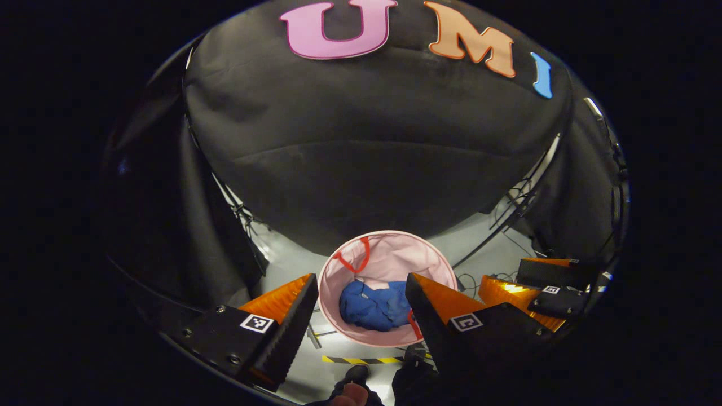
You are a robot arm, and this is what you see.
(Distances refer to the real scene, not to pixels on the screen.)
distance from the point at (x=506, y=242) to the point at (x=364, y=297)?
Answer:
approx. 42.1 inches
Is the distance from the camera to the point at (x=447, y=187) smaller than the distance from the camera to the point at (x=337, y=78)?
Answer:
no
Relative to the point at (x=435, y=203), how far back does the point at (x=506, y=242) sit?
Answer:
approx. 9.3 inches
